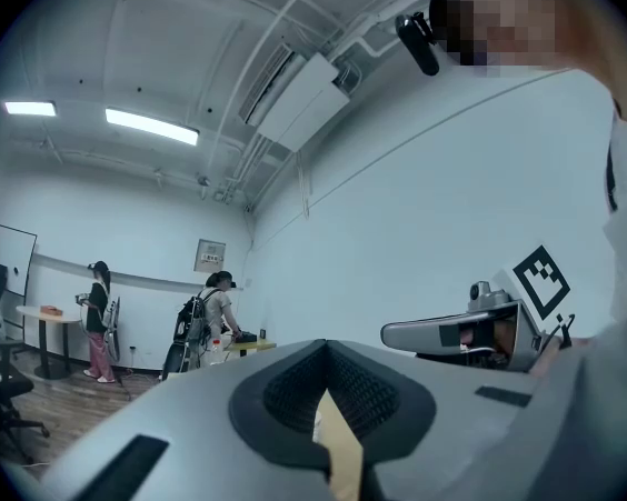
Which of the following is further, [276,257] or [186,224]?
[186,224]

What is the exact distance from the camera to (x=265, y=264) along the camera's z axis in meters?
2.448

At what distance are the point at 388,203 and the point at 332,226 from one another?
528mm

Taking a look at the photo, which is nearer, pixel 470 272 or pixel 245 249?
pixel 470 272

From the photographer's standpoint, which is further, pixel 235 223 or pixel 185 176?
pixel 235 223

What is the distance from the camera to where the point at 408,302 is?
2.649 feet

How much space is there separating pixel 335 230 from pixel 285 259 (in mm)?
834

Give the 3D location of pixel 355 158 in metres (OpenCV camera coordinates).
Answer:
(0.372, -0.860, 1.419)

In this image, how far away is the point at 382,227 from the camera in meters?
1.042

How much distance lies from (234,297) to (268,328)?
1.145 metres

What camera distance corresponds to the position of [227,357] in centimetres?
235.7

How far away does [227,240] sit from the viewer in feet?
9.768

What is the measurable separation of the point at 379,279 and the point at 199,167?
10.221 ft

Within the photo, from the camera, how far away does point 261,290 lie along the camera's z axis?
238.0 cm

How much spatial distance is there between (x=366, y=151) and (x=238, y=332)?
2.271 m

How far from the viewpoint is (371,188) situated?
118.0 centimetres

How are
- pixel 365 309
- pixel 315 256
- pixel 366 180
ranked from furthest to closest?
1. pixel 315 256
2. pixel 366 180
3. pixel 365 309

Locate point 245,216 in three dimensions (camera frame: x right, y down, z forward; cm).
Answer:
(-140.2, -71.0, 332.9)

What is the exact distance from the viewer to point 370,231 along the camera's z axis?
43.74 inches

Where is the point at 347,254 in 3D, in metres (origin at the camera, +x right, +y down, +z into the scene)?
(0.254, 0.033, 1.236)

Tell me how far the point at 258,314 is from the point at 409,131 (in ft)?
9.040

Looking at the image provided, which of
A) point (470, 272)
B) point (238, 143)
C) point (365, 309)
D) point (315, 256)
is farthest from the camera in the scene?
point (238, 143)

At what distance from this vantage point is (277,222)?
7.879 ft
